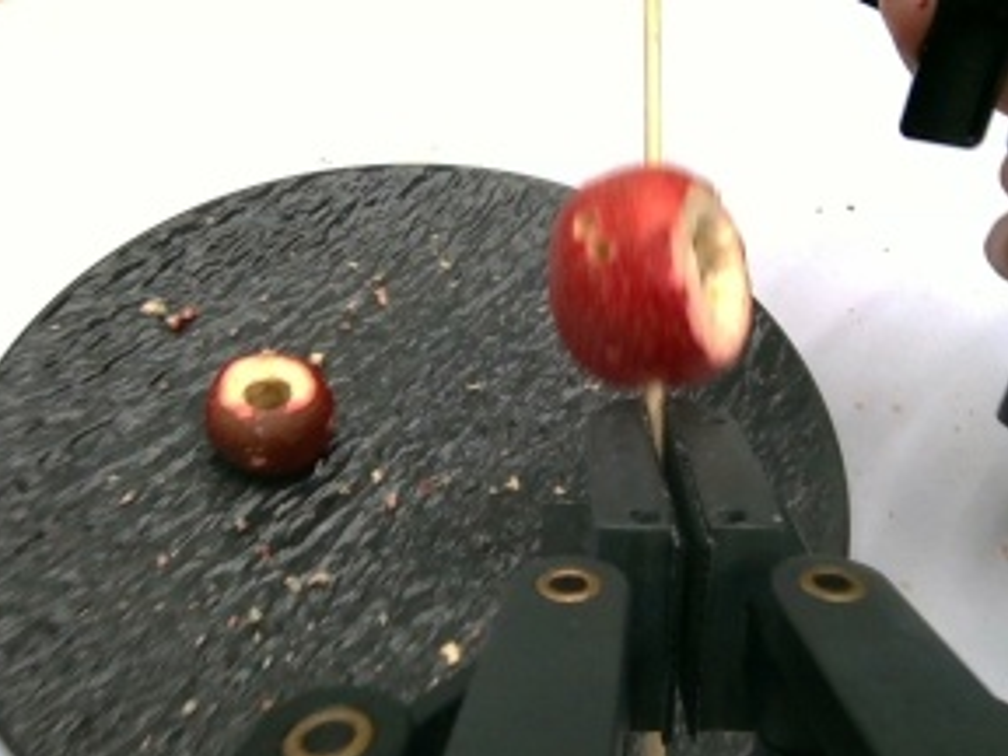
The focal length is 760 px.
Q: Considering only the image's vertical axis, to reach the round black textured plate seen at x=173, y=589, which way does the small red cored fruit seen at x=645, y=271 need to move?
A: down
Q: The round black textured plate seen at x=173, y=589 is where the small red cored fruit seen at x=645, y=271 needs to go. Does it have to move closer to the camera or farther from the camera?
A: farther
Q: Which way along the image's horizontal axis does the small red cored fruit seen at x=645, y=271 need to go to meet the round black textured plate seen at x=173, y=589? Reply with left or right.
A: left
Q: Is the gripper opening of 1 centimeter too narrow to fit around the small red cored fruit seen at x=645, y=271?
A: yes
